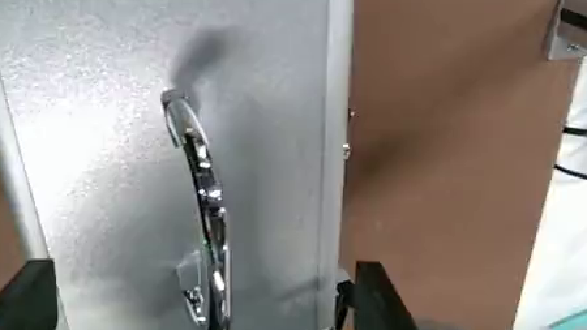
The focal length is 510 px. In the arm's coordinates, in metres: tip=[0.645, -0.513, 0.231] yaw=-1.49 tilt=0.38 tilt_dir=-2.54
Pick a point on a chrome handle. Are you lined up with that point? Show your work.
Chrome handle: at (211, 305)
Spot straight below the gripper: (198, 212)
Offset right in the picture: about 0.003 m
Offset up in the picture: about -0.045 m
Picture right, in the arm's axes = (cos(yaw), sin(yaw)) = (cos(-1.49), sin(-1.49)) = (0.081, -0.997)
Picture up, in the arm's axes = (-sin(yaw), cos(yaw)) = (0.997, 0.081)
Move = offset right * picture right + offset up * picture up = 0.003 * (0.081, -0.997) + (-0.045) * (0.997, 0.081) = (-0.045, -0.007) m
Target = tip + move = (0.645, -0.513) + (-0.045, -0.007) = (0.600, -0.520) m
Length of the move = sqrt((-0.045)^2 + (-0.007)^2) = 0.046 m
Lined up (within 0.02 m)? 0.046 >= 0.02, so no
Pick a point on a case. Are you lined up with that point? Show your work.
Case: at (157, 41)
Spot straight below the gripper: (198, 212)
Offset right in the picture: about -0.009 m
Offset up in the picture: about 0.050 m
Picture right, in the arm's axes = (cos(yaw), sin(yaw)) = (cos(-1.49), sin(-1.49)) = (0.081, -0.997)
Picture up, in the arm's axes = (-sin(yaw), cos(yaw)) = (0.997, 0.081)
Move = offset right * picture right + offset up * picture up = -0.009 * (0.081, -0.997) + 0.050 * (0.997, 0.081) = (0.049, 0.013) m
Target = tip + move = (0.645, -0.513) + (0.049, 0.013) = (0.694, -0.500) m
Length of the move = sqrt(0.049^2 + 0.013^2) = 0.051 m
Lined up (within 0.02 m)? 0.051 >= 0.02, so no
